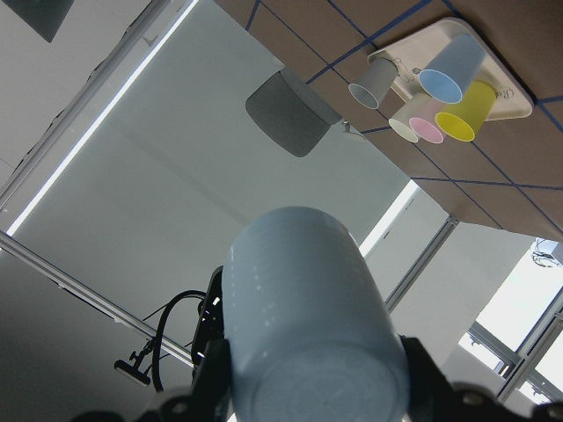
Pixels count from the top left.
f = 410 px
* **camera depth of the surface at column 278, row 323:** 12.1 centimetres
* **the surface at column 331, row 348 distance from viewpoint:** 11.5 centimetres
* **Euclidean the surface at column 278, row 323–the surface at column 429, row 149:** 106.3 centimetres
